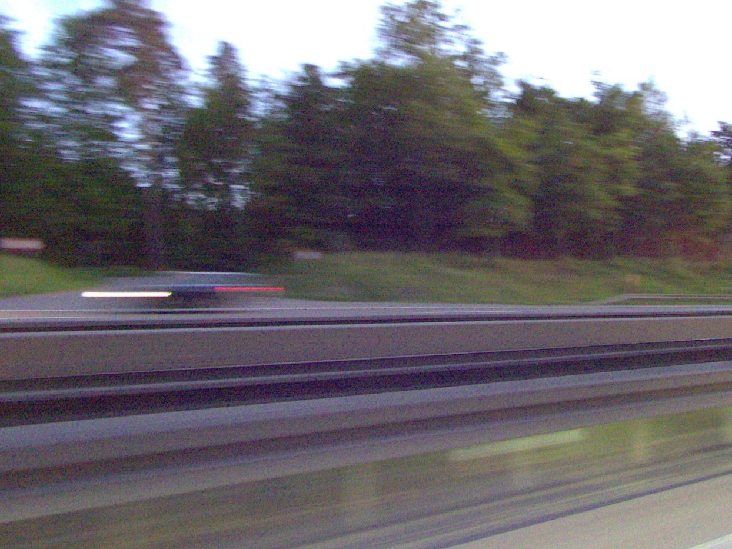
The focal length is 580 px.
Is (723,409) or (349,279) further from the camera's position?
(349,279)

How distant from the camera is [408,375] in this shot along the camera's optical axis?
5.31m

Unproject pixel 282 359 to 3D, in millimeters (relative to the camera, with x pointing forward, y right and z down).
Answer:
(3216, -449, 447)

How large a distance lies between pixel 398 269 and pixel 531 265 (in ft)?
42.4

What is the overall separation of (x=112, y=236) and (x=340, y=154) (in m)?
36.3

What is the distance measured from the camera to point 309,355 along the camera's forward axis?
311 cm

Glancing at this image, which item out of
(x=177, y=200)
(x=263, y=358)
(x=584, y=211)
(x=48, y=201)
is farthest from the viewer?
(x=177, y=200)

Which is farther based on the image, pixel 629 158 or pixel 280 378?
pixel 629 158

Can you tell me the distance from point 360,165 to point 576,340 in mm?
37915

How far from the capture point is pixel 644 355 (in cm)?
665

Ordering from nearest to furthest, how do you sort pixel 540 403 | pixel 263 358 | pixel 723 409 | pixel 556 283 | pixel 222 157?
1. pixel 263 358
2. pixel 540 403
3. pixel 723 409
4. pixel 556 283
5. pixel 222 157

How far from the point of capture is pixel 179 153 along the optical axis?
7645 cm

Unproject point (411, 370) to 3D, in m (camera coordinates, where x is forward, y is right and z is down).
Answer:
(5.26, 0.42, 0.84)

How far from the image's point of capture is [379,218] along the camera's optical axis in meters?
43.9

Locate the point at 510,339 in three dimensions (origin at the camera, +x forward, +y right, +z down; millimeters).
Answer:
(3873, 987, 424)

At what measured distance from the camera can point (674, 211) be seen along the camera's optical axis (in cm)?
5018

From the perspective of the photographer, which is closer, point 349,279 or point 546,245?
point 349,279

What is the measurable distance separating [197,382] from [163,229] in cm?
7147

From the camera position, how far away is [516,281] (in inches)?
1510

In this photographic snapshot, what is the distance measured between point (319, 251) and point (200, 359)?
104ft

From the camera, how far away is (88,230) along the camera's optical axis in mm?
60197

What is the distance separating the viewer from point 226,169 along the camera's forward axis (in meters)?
67.9

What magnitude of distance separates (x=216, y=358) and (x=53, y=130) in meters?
69.9
